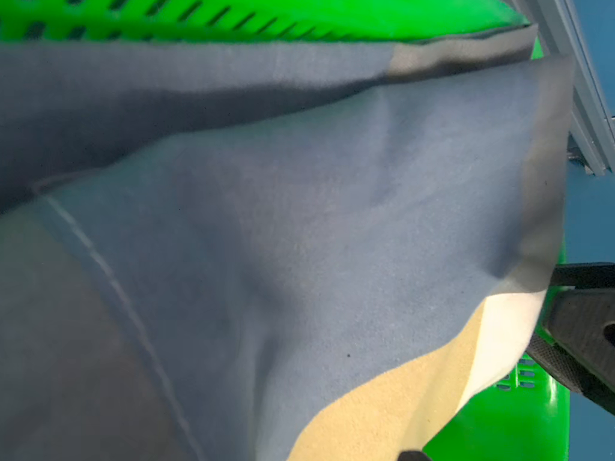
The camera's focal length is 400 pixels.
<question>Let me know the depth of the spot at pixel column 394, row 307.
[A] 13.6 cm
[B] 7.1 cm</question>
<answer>A</answer>
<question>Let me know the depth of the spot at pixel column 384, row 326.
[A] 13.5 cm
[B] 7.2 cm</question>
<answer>A</answer>
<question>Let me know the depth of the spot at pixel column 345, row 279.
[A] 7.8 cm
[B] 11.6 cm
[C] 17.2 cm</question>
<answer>B</answer>
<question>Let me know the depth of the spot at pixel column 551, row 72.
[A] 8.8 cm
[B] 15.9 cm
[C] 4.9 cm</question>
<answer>B</answer>
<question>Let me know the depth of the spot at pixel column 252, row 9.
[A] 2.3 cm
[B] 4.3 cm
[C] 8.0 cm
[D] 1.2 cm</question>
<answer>C</answer>
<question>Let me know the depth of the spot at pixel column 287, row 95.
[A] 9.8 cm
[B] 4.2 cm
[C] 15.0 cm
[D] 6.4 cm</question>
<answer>A</answer>
